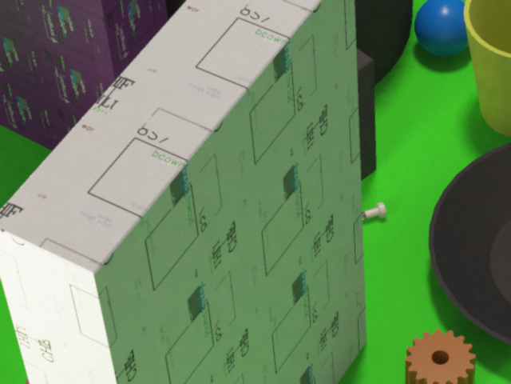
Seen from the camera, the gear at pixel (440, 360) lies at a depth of 107.5 cm.
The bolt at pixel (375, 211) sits 115.7 cm from the camera.
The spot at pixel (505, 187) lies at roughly 115.6 cm from the camera.
